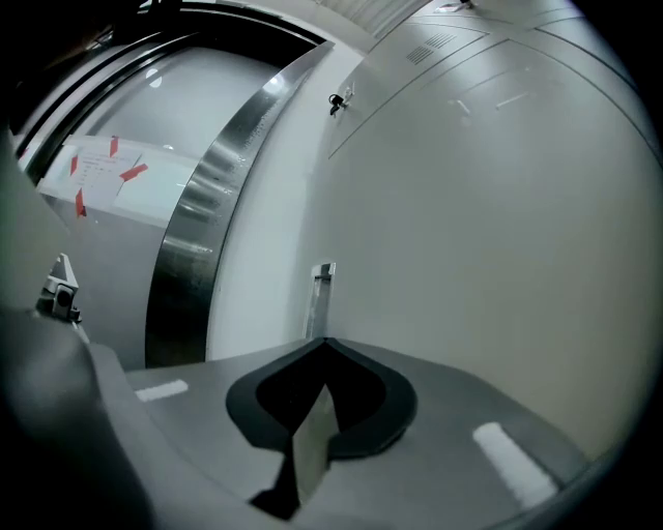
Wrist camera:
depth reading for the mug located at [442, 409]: no mug in view
camera range to the handle located at [320, 300]: 14.9 cm
